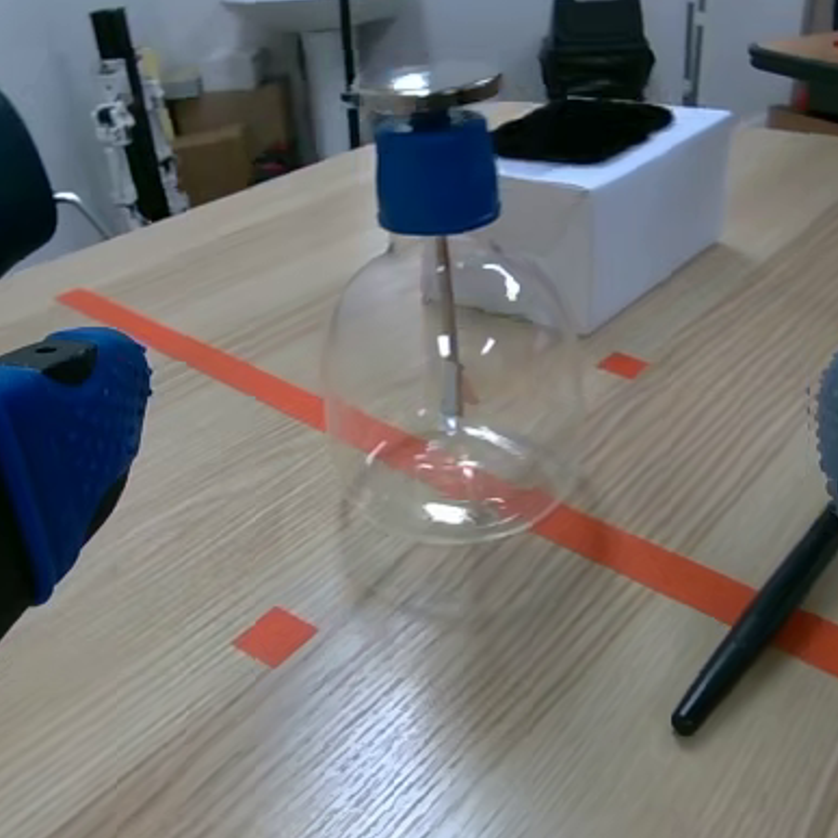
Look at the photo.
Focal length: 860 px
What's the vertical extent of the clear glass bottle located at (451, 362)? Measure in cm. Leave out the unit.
15.4
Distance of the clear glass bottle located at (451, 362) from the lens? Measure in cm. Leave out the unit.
26.7
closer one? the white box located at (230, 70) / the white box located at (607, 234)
white box located at (607, 234)
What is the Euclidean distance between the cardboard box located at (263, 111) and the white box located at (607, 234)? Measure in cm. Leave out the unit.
234.5
